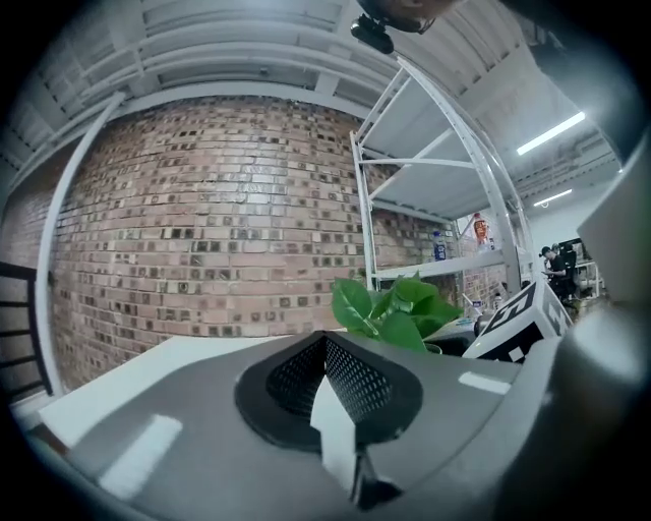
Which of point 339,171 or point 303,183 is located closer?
point 303,183

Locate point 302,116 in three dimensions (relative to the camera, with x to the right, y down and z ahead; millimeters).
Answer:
(-161, -992, 834)

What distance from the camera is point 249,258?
2.004ft

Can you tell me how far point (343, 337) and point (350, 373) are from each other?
0.026 m

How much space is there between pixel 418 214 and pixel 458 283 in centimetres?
72.9

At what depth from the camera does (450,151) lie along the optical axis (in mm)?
401

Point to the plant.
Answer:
[396, 310]

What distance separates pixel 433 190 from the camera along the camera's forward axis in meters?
0.691

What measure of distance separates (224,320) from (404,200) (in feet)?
3.637

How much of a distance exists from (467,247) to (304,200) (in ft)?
5.160

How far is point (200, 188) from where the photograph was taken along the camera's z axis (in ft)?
1.886

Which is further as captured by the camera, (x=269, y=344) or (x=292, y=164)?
(x=292, y=164)

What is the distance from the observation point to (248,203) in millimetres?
644

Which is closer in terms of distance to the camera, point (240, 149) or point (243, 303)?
point (243, 303)

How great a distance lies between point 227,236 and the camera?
1.946 feet

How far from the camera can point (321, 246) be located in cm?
72.5

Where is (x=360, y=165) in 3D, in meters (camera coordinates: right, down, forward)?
(0.207, -0.558, 0.819)

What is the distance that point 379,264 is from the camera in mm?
821
